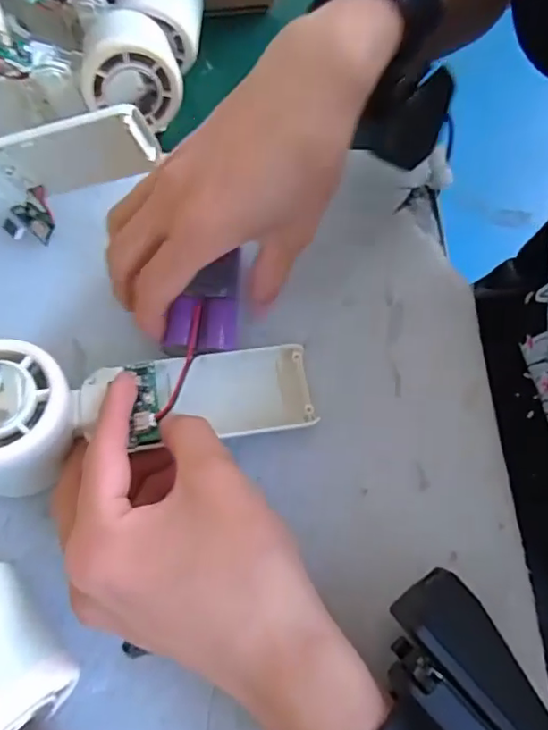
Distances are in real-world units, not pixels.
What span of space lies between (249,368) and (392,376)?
71 mm

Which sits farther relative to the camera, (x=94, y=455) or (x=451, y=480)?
(x=451, y=480)

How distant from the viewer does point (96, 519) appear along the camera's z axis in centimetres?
19.9

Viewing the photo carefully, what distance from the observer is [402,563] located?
0.257 meters

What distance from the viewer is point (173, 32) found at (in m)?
0.337

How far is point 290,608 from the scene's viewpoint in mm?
191

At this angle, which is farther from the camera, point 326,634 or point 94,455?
point 94,455

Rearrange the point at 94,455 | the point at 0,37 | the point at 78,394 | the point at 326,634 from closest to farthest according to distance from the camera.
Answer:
the point at 326,634 < the point at 94,455 < the point at 78,394 < the point at 0,37

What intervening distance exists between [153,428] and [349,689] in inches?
4.91

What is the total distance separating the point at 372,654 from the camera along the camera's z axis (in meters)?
0.241

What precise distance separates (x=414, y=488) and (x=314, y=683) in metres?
0.105

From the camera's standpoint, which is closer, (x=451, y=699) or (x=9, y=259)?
(x=451, y=699)

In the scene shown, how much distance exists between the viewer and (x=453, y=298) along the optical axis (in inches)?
11.73

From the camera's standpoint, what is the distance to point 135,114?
0.896ft

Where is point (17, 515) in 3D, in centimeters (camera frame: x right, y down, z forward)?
(-11.9, 6.8, 25.9)

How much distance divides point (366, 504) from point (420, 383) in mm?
65

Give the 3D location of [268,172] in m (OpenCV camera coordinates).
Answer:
(-0.003, -0.079, 0.222)

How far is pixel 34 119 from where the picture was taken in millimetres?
339

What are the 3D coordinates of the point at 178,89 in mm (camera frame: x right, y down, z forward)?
(-56, -162, 314)

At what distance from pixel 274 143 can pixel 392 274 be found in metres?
0.115

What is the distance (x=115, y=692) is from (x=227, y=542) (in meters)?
0.095

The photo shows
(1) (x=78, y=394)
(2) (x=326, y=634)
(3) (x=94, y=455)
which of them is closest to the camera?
(2) (x=326, y=634)

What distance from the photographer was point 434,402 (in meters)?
0.279
